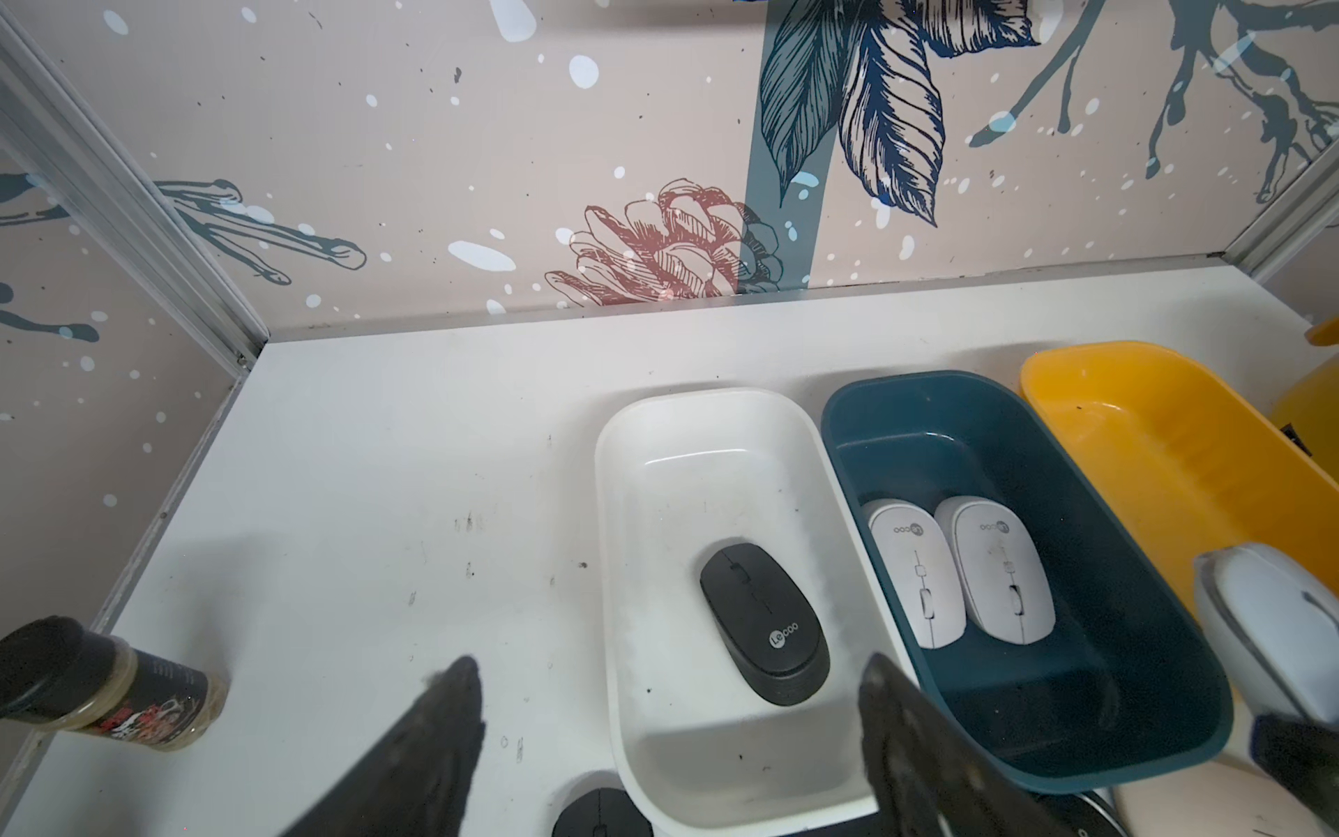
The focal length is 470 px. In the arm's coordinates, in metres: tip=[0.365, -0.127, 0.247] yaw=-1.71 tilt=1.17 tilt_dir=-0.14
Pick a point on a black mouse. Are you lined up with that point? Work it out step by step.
Black mouse: pixel (769, 626)
Going straight down, the gripper lands at: (659, 779)
Error right in the picture ≈ 0.069 m
Error up in the picture ≈ 0.071 m
Picture right, in the arm's axes = (cos(yaw), sin(yaw)) = (cos(-1.71), sin(-1.71)) = (-0.139, -0.990)
Picture up, in the arm's axes = (-sin(yaw), cos(yaw)) = (0.990, -0.139)
Move = error right * picture right + error up * picture up = 0.069 * (-0.139, -0.990) + 0.071 * (0.990, -0.139) = (0.061, -0.078) m
Goal = tip + move = (0.365, -0.127) + (0.061, -0.078) = (0.426, -0.205) m
Length of the move = sqrt(0.061^2 + (-0.078)^2) = 0.099 m
Lined up (within 0.02 m)? 0.099 >= 0.02, so no
